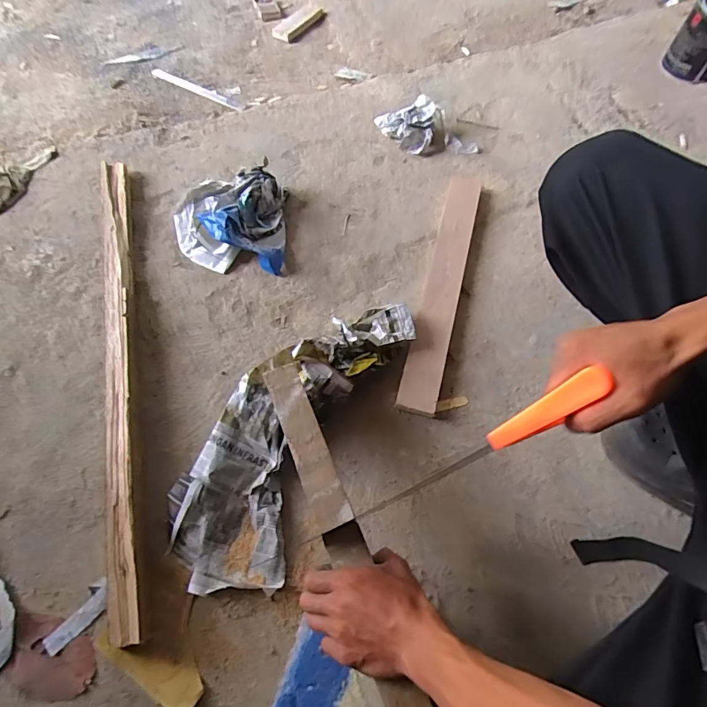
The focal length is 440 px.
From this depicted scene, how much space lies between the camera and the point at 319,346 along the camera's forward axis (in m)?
0.589

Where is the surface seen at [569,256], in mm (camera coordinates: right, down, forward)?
(240, -108, 486)

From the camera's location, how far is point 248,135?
0.885m

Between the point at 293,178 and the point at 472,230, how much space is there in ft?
1.164

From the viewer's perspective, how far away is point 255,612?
1.706 ft

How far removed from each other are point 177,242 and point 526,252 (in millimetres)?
612

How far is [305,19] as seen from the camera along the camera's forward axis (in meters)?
1.105

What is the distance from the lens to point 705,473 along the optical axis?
35.8 centimetres

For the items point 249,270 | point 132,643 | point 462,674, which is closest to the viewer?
point 462,674

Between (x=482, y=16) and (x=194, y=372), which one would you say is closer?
(x=194, y=372)

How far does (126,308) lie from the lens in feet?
2.230

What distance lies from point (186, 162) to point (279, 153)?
0.181m

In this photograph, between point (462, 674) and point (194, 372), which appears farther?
point (194, 372)

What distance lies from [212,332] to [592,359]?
545 mm

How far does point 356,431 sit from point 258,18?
1111 mm

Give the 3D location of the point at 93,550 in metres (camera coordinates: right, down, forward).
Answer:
(-0.329, 0.249, 0.554)

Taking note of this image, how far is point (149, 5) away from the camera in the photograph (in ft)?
3.740

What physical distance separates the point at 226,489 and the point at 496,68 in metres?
1.053

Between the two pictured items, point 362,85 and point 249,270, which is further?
point 362,85

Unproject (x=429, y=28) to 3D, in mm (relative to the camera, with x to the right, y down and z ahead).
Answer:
(198, -848, 1143)

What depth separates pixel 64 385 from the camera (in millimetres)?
656

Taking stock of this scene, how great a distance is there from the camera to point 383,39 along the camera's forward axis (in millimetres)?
1103

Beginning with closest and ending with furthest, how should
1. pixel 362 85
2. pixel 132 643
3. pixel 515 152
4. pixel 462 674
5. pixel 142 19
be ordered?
pixel 462 674 → pixel 132 643 → pixel 515 152 → pixel 362 85 → pixel 142 19
